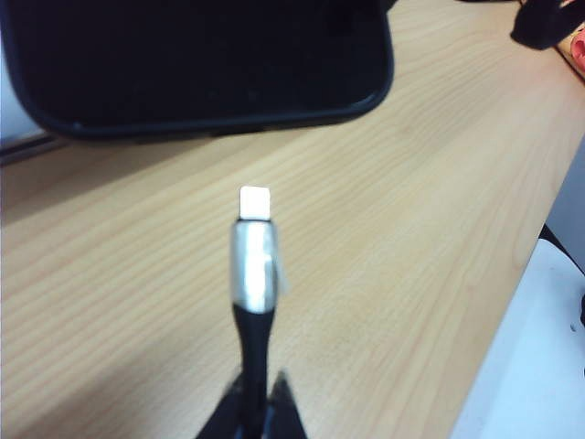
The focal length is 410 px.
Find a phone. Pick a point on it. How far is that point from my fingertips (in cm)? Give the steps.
Where the fingertips would meet: pixel (259, 387), depth ≈ 9.5 cm
Phone: pixel (106, 69), depth ≈ 7.4 cm
Ahead = object depth - fingertip depth = 7.4 - 9.5 = -2.1 cm
Right of the fingertips ≈ -2.5 cm
Down from the fingertips ≈ -6.5 cm
Total distance = √(ahead² + right² + down²) = √((-2.1)² + (-2.5)² + (-6.5)²) = 7.3 cm
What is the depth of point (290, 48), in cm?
8.9
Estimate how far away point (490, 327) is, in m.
0.252
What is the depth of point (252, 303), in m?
0.081
